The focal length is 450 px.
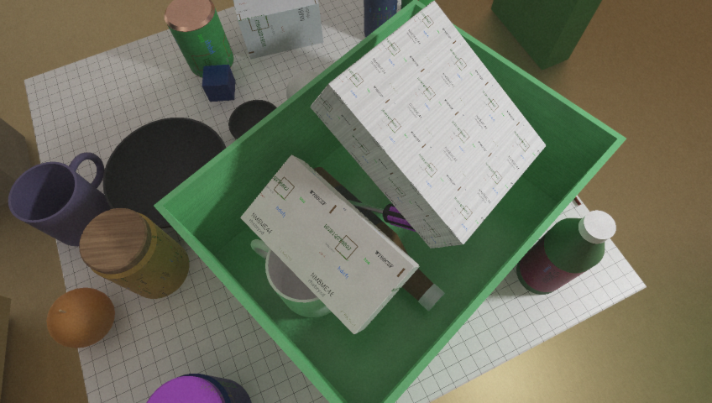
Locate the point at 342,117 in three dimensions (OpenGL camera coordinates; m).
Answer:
(-0.013, 0.081, -0.433)

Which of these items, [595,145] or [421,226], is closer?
[421,226]

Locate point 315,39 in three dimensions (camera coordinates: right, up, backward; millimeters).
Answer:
(-68, 271, -757)

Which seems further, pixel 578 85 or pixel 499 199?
pixel 578 85

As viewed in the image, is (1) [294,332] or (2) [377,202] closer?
(1) [294,332]

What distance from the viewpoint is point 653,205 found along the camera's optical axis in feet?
5.070

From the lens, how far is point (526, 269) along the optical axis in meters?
0.560

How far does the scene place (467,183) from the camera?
1.477ft

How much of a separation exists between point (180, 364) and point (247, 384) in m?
0.089

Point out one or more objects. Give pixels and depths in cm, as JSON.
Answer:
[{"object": "cube", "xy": [218, 83], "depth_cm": 68.8}, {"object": "bottle", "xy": [565, 252], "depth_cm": 46.9}, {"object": "mug", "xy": [54, 193], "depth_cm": 62.6}, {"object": "box", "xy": [278, 25], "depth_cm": 70.9}]

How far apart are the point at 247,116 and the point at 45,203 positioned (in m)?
0.303

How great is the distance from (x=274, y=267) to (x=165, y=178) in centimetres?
24.5

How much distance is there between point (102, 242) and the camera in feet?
1.612

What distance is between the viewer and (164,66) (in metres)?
0.756

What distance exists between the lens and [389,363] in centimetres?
54.9

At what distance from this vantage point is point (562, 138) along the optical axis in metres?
0.538

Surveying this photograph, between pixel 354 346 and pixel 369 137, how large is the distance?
27.6 centimetres

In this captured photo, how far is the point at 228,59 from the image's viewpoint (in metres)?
0.732
